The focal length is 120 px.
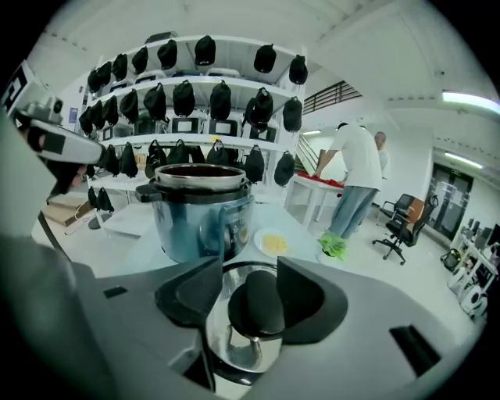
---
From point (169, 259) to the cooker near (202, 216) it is 19 cm.
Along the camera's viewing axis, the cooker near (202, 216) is 19 cm out.
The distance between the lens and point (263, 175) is 150 cm.
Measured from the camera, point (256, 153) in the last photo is 75 cm away.
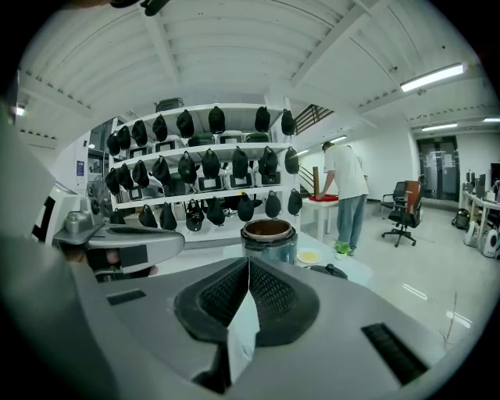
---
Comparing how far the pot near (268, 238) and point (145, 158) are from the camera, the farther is point (145, 158).
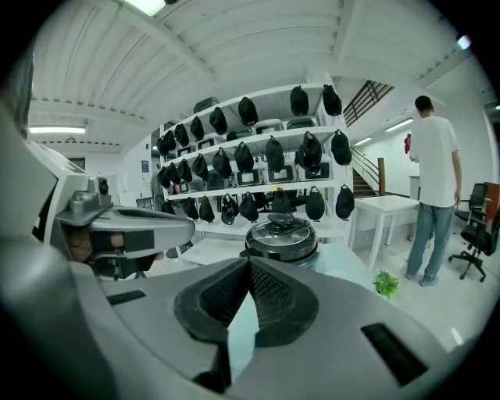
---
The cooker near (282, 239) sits 34 cm from the camera.
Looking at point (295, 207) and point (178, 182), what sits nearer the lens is point (178, 182).
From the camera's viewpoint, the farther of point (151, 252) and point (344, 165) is point (344, 165).
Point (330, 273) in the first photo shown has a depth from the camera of 6 cm.
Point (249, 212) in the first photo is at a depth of 26 cm.
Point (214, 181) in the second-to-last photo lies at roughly 119 cm from the camera.
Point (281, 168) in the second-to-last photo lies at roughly 138 cm from the camera.
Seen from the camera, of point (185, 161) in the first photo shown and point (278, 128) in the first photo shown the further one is point (278, 128) in the first photo shown.
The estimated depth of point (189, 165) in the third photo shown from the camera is 128 cm.
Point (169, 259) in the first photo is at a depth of 25 cm.
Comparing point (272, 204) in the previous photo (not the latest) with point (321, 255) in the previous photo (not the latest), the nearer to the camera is point (321, 255) in the previous photo (not the latest).
